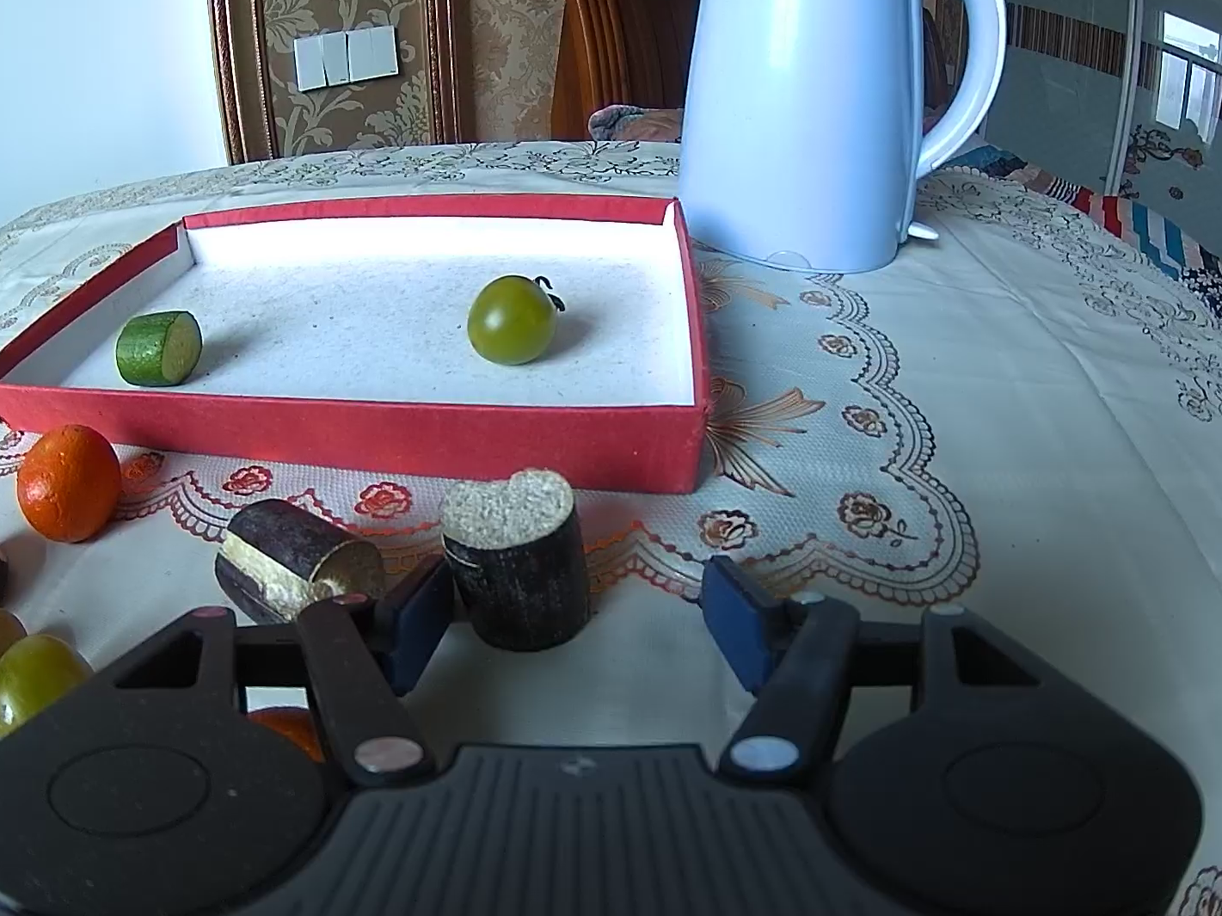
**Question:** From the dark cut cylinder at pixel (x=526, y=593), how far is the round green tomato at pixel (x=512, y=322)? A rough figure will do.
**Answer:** Around 5 inches, point to point.

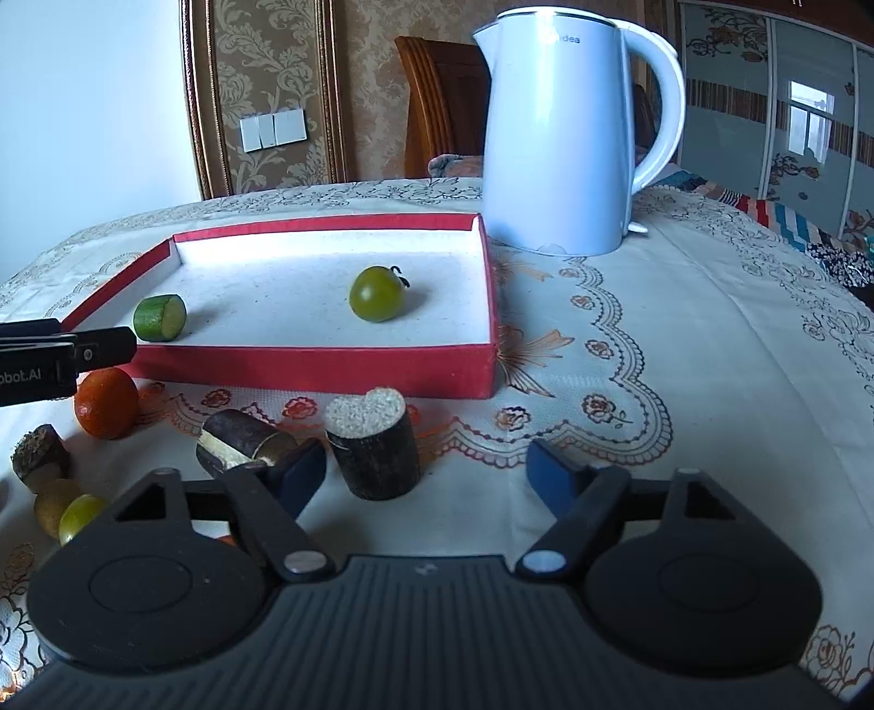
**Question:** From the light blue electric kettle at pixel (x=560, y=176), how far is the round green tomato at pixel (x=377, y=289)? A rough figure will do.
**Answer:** Around 8 inches, point to point.

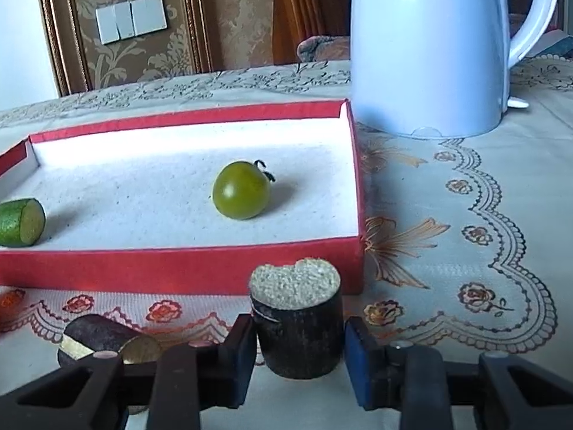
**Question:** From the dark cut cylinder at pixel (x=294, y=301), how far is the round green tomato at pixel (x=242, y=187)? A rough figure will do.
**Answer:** Around 5 inches, point to point.

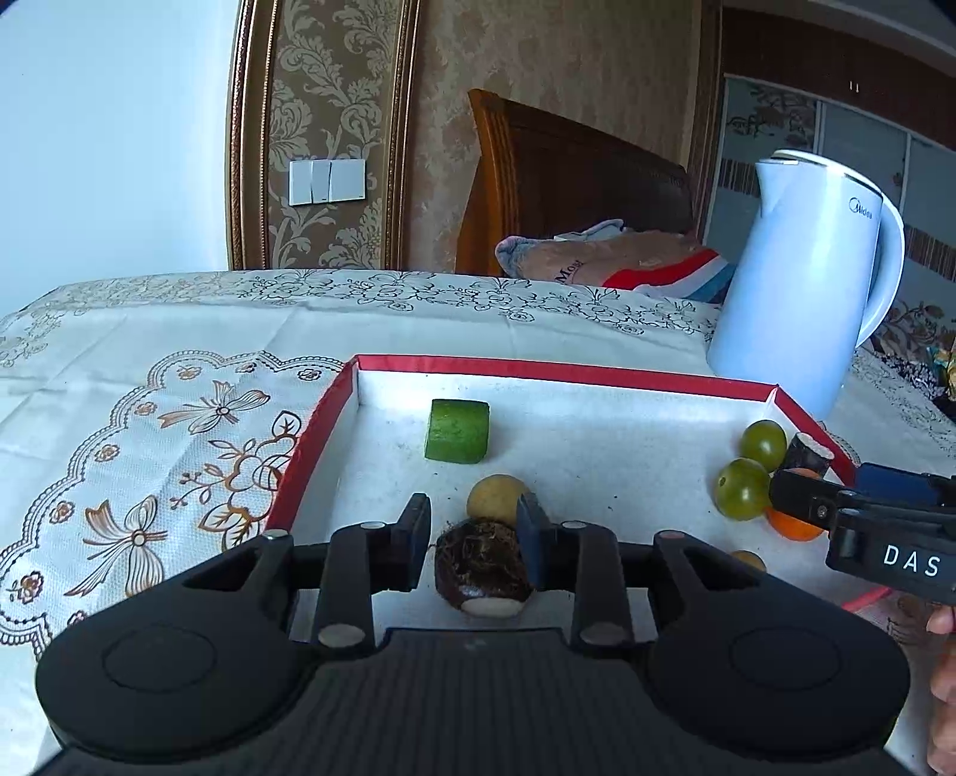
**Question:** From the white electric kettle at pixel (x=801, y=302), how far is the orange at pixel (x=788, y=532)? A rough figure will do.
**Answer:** Around 8 inches, point to point.

